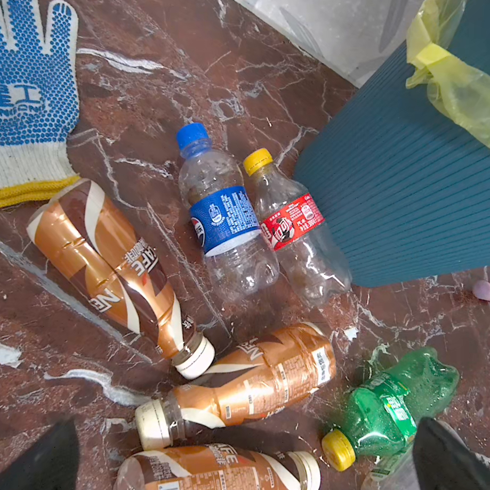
[request] In a 1x2 grid whose cells are indexed by increasing x, which cell contains the brown bottle at (85, 236), column 0 or column 1?
[reply] column 0
[request] Which way should the brown bottle at (85, 236) be pushed to move it toward the middle of the photo, left or right?
[reply] right
